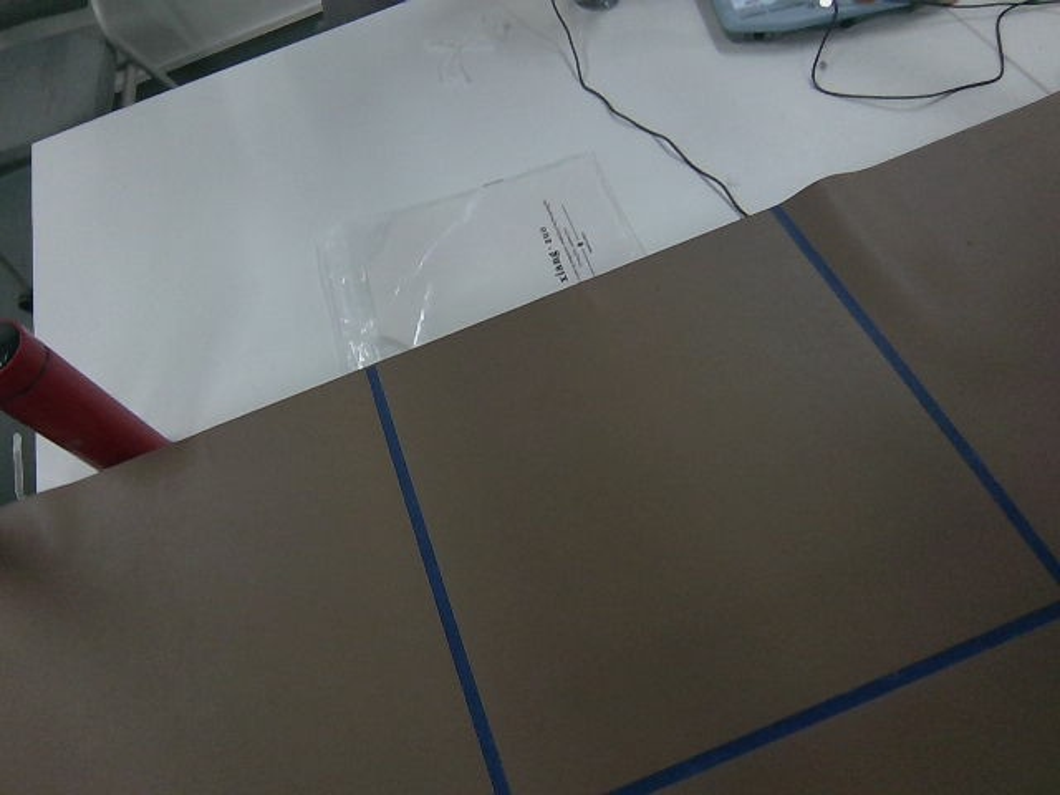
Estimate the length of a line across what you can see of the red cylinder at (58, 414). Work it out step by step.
Real size: about 6.1 cm
Edge pixels: (42, 436), (87, 378)
Size in the image = sqrt((87 - 42)^2 + (436 - 378)^2) = 73 px
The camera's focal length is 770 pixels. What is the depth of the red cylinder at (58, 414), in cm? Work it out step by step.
Distance from the camera = focal length * real size / size in the image = 770 * 6.1 / 73 = 64.3 cm
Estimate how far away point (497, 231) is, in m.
0.89
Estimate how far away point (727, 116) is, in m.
0.92
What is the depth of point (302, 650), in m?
0.57
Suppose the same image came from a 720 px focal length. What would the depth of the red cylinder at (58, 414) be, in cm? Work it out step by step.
Distance from the camera = focal length * real size / size in the image = 720 * 6.1 / 73 = 60.2 cm
